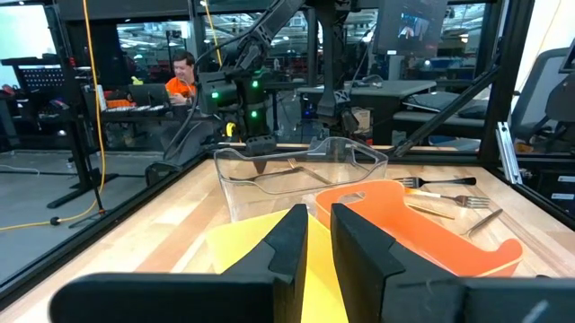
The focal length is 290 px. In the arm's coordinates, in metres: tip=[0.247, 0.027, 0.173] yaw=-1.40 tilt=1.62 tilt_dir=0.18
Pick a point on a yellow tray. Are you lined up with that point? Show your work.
Yellow tray: at (232, 239)
Spot straight below the gripper: below the picture
Offset right in the picture ~ -0.083 m
Offset up in the picture ~ 0.213 m
Picture right, in the arm's axes = (cos(yaw), sin(yaw)) = (cos(-1.40), sin(-1.40)) = (0.170, -0.985)
Picture up, in the arm's axes = (-sin(yaw), cos(yaw)) = (0.985, 0.170)
Move = offset right * picture right + offset up * picture up = -0.083 * (0.170, -0.985) + 0.213 * (0.985, 0.170) = (0.196, 0.118) m
Goal = tip + move = (0.247, 0.027) + (0.196, 0.118) = (0.443, 0.145) m
Length of the move = sqrt(0.196**2 + 0.118**2) = 0.229 m
Lined up (within 0.02 m)? 0.229 >= 0.02, so no
